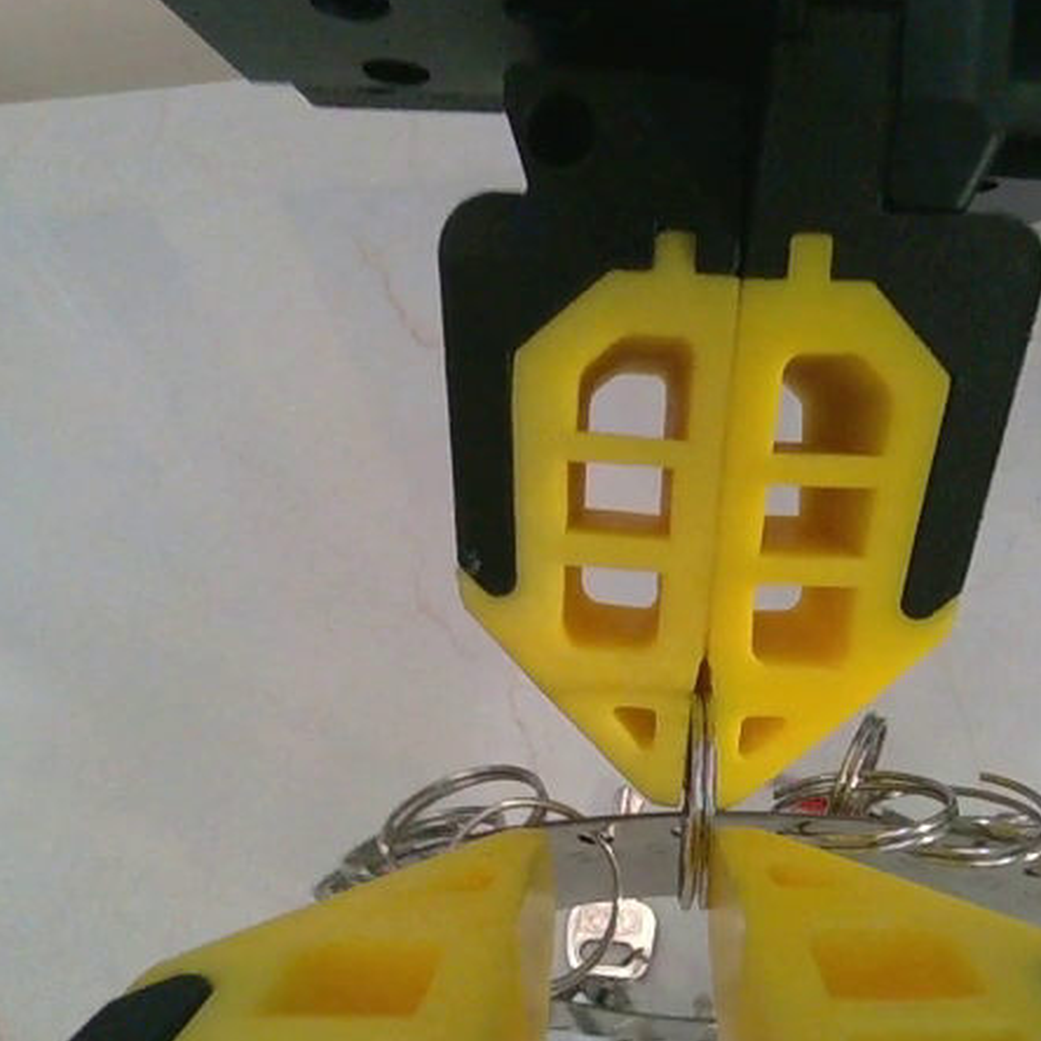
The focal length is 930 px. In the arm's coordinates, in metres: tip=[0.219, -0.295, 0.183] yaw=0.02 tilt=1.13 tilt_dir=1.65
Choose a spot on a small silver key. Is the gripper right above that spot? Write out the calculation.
Small silver key: at (631, 946)
Going straight down, the gripper lands: below the picture
Offset right in the picture ~ -0.021 m
Offset up in the picture ~ 0.036 m
Picture right, in the arm's axes = (cos(yaw), sin(yaw)) = (cos(0.02), sin(0.02)) = (1.000, 0.020)
Picture up, in the arm's axes = (-sin(yaw), cos(yaw)) = (-0.020, 1.000)
Move = offset right * picture right + offset up * picture up = -0.021 * (1.000, 0.020) + 0.036 * (-0.020, 1.000) = (-0.022, 0.036) m
Goal = tip + move = (0.219, -0.295) + (-0.022, 0.036) = (0.197, -0.259) m
Distance to move = sqrt((-0.022)**2 + 0.036**2) = 0.042 m
Lined up (within 0.02 m)? 0.042 >= 0.02, so no
